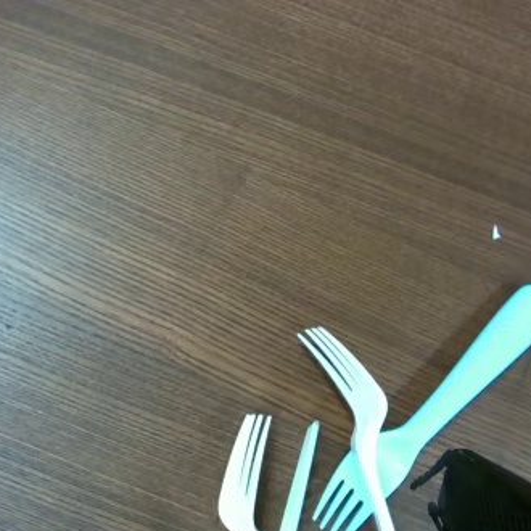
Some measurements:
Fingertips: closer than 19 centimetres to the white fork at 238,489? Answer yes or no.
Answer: yes
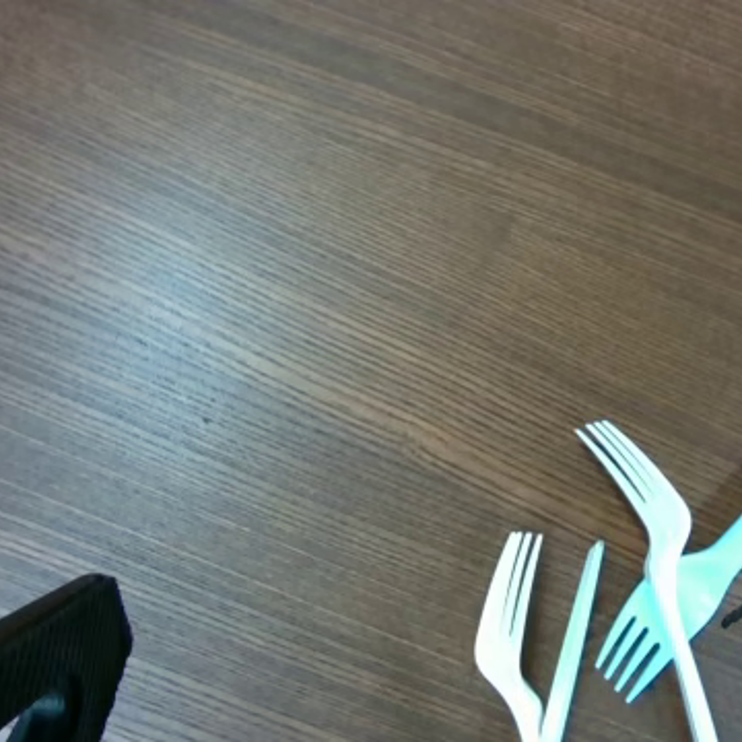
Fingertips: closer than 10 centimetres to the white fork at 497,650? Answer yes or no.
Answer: no
